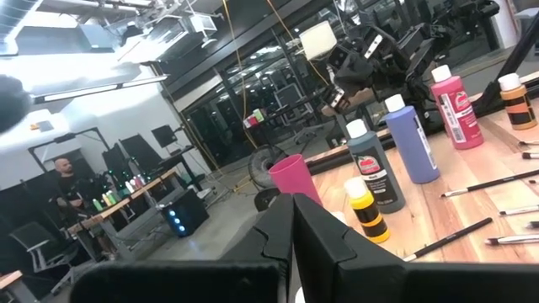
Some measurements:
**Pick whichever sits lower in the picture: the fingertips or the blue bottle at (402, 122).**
the fingertips

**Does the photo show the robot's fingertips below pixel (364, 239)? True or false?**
false

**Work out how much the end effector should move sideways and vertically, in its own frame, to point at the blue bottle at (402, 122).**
right by 21.1 centimeters; down by 5.1 centimeters

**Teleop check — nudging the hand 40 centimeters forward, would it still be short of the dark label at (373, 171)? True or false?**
false

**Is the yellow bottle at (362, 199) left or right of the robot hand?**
right

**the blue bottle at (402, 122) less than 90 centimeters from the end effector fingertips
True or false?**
true

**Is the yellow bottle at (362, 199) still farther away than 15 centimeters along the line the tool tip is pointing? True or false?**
true

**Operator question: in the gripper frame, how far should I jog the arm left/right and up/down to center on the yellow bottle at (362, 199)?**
right by 12.3 centimeters; down by 14.2 centimeters

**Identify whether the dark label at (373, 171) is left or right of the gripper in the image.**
right

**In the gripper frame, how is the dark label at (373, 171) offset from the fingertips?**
right by 15.3 centimeters; down by 12.0 centimeters; forward by 30.7 centimeters

